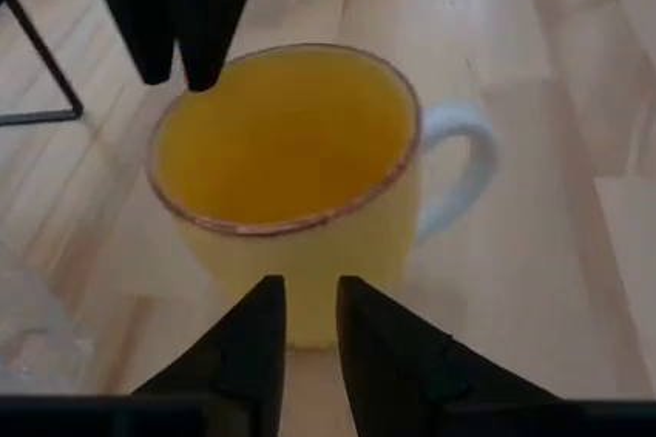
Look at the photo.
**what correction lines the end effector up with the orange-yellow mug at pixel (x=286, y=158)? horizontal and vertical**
Left by 0.6 cm, up by 1.2 cm

